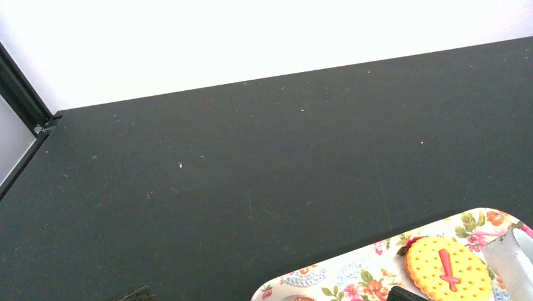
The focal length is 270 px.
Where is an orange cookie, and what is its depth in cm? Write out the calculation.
Position in the image: (447, 271)
Edge pixels: (406, 268), (486, 268)
Span in the image = 486 - 406 = 80 px
Actual span ≈ 5.0 cm
Depth = focal length * actual span / span in the image = 270 * 5.0 / 80 = 16.9 cm
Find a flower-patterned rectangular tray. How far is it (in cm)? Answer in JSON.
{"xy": [356, 277], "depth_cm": 19.4}
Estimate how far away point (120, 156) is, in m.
0.329
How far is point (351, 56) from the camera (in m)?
0.491
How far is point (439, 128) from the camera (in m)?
0.319
